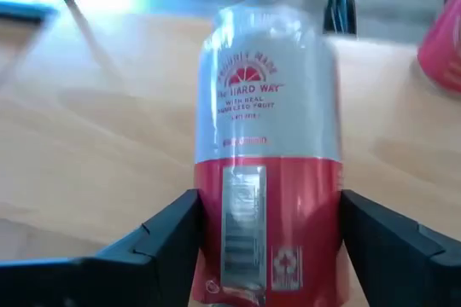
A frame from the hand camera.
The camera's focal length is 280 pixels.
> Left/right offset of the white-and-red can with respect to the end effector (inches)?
Left: 0.2 inches
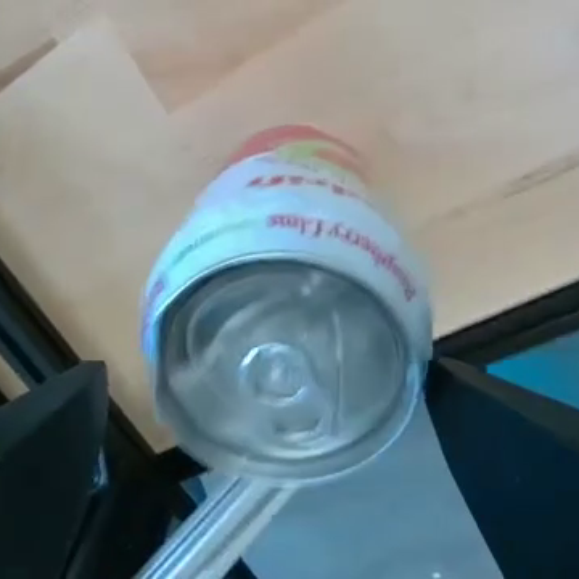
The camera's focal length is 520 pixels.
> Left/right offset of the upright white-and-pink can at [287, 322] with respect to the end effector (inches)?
Right: 0.1 inches
